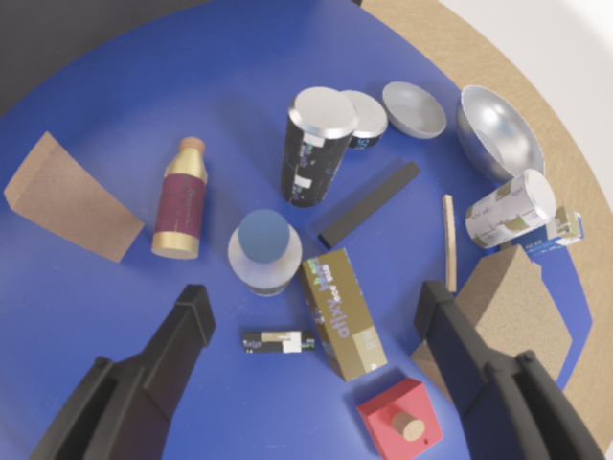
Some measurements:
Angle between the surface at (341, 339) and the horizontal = 0°
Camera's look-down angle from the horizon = 70°
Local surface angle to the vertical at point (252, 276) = 28°
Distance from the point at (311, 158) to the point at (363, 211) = 111 mm
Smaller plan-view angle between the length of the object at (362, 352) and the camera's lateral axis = 70°
